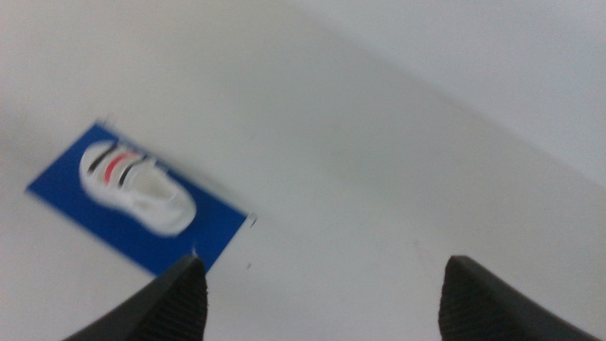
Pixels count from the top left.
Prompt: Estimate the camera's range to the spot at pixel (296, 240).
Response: 46.0 cm

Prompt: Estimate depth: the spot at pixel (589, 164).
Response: 55.5 cm

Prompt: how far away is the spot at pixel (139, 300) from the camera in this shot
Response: 8.8 cm

